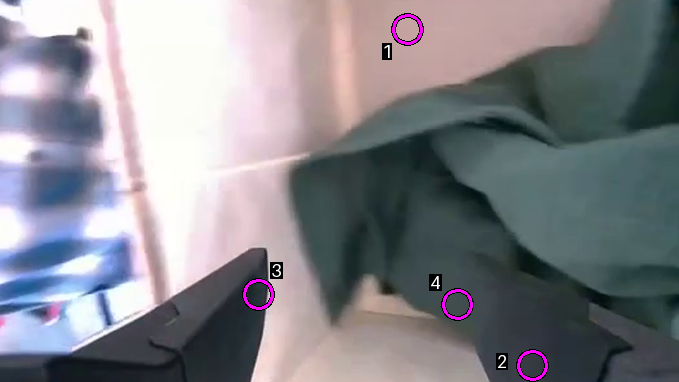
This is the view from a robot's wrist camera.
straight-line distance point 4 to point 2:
9 inches
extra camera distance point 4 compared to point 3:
8 inches
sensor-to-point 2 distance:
3 inches
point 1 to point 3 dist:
10 inches
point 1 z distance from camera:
12 inches
